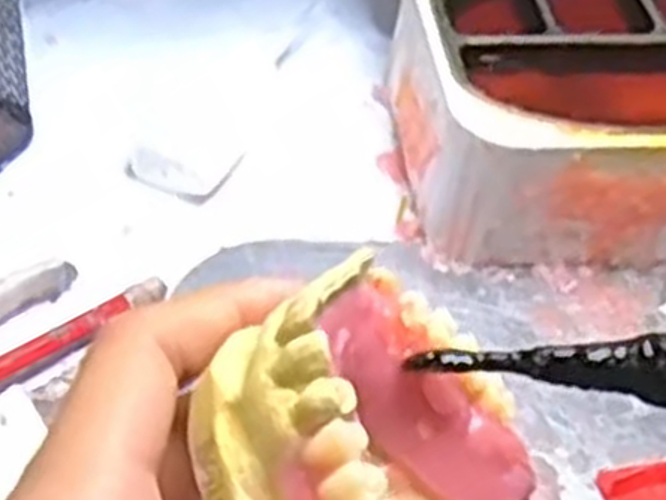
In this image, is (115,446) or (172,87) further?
(172,87)

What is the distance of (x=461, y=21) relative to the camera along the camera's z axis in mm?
392

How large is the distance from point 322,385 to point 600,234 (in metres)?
0.21

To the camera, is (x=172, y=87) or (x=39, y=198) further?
(x=172, y=87)

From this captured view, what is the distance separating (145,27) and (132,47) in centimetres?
1.4

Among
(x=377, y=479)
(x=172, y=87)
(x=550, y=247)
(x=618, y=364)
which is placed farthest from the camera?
(x=172, y=87)

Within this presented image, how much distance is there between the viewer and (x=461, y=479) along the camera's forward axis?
21.4cm

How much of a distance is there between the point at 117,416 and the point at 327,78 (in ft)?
0.91

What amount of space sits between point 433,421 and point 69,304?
0.17m

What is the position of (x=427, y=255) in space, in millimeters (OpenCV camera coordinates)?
(30, 2, 384)

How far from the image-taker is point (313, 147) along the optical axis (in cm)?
42.0

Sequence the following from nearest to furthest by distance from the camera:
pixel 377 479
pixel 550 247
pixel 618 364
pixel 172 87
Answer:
pixel 377 479, pixel 618 364, pixel 550 247, pixel 172 87

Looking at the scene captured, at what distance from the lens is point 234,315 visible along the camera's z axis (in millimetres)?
214

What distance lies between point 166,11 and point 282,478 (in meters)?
0.33

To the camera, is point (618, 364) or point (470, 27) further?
point (470, 27)

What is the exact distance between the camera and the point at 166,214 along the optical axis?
386 millimetres

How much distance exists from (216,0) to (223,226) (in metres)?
0.14

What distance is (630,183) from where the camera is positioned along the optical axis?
0.36 m

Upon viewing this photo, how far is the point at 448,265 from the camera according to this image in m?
0.38

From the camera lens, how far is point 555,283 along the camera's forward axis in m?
0.38

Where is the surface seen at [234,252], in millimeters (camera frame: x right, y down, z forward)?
(-32, 1, 377)

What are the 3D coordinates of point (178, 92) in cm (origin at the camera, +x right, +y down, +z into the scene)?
(-5.8, -5.9, 43.4)

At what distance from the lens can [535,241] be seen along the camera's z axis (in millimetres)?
378
